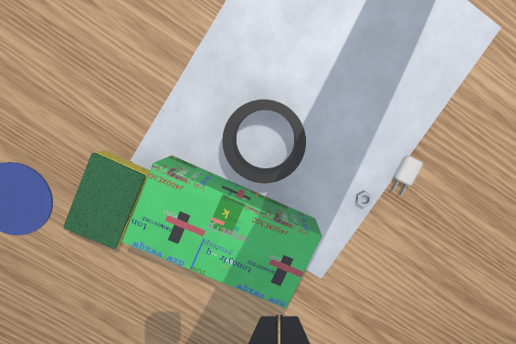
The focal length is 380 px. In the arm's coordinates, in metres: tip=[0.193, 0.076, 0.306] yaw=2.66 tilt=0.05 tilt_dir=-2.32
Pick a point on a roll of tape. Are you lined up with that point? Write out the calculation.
Roll of tape: at (245, 165)
Where the gripper would land: (276, 184)
Offset right in the image ≈ -0.039 m
Offset up in the image ≈ 0.030 m
Image right, in the arm's axes = (cos(yaw), sin(yaw)) = (cos(2.66), sin(2.66)) = (-0.886, 0.463)
Image up, in the arm's axes = (-sin(yaw), cos(yaw)) = (-0.463, -0.886)
Move = offset right × image right + offset up × image up = -0.039 × (-0.886, 0.463) + 0.030 × (-0.463, -0.886) = (0.021, -0.045) m
Target = tip + move = (0.193, 0.076) + (0.021, -0.045) = (0.214, 0.031) m
Distance to move = √(0.021² + (-0.045)²) = 0.050 m
Lined up (within 0.02 m)? 0.050 ≥ 0.02, so no
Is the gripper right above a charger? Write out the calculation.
Charger: at (407, 172)
Where the gripper would land: (276, 184)
Offset right in the image ≈ 0.172 m
Offset up in the image ≈ 0.021 m
Image right, in the arm's axes = (cos(yaw), sin(yaw)) = (cos(2.66), sin(2.66)) = (-0.886, 0.463)
Image up, in the arm's axes = (-sin(yaw), cos(yaw)) = (-0.463, -0.886)
Move = offset right × image right + offset up × image up = 0.172 × (-0.886, 0.463) + 0.021 × (-0.463, -0.886) = (-0.162, 0.061) m
Target = tip + move = (0.193, 0.076) + (-0.162, 0.061) = (0.031, 0.137) m
Distance to move = √((-0.162)² + 0.061²) = 0.173 m
Lined up (within 0.02 m)? 0.173 ≥ 0.02, so no
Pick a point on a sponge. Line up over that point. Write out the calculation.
Sponge: at (106, 198)
Where the gripper would land: (276, 184)
Offset right in the image ≈ -0.211 m
Offset up in the image ≈ -0.013 m
Image right, in the arm's axes = (cos(yaw), sin(yaw)) = (cos(2.66), sin(2.66)) = (-0.886, 0.463)
Image up, in the arm's axes = (-sin(yaw), cos(yaw)) = (-0.463, -0.886)
Move = offset right × image right + offset up × image up = -0.211 × (-0.886, 0.463) + (-0.013) × (-0.463, -0.886) = (0.193, -0.086) m
Target = tip + move = (0.193, 0.076) + (0.193, -0.086) = (0.386, -0.010) m
Distance to move = √(0.193² + (-0.086)²) = 0.211 m
Lined up before the move (within 0.02 m)? 0.211 ≥ 0.02, so no
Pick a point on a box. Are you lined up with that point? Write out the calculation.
Box: at (222, 231)
Where the gripper would land: (276, 184)
Offset right in the image ≈ -0.062 m
Offset up in the image ≈ -0.040 m
Image right, in the arm's axes = (cos(yaw), sin(yaw)) = (cos(2.66), sin(2.66)) = (-0.886, 0.463)
Image up, in the arm's axes = (-sin(yaw), cos(yaw)) = (-0.463, -0.886)
Move = offset right × image right + offset up × image up = -0.062 × (-0.886, 0.463) + (-0.040) × (-0.463, -0.886) = (0.073, 0.007) m
Target = tip + move = (0.193, 0.076) + (0.073, 0.007) = (0.266, 0.083) m
Distance to move = √(0.073² + 0.007²) = 0.073 m
Lined up (within 0.02 m)? 0.073 ≥ 0.02, so no
